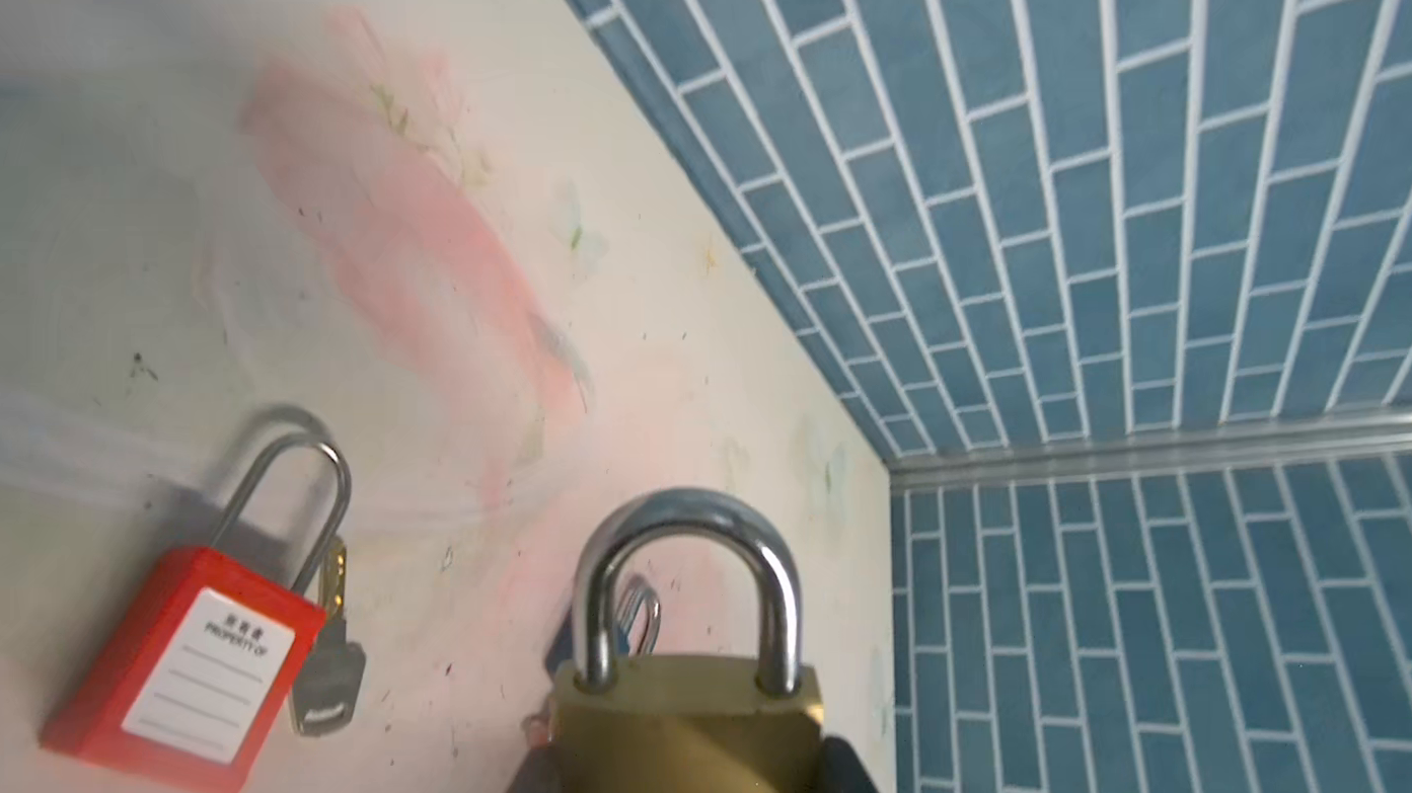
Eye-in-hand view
> A crop window is centered on the key at pixel (335, 667). To re-center it on the brass padlock, which way should it slide, left or right?
right
> Which object has less sideways clearance from the picture's right border, the brass padlock or the key at pixel (335, 667)?
the brass padlock
> Does reaching the brass padlock with the camera take a longer move than reaching the key at pixel (335, 667)?
no
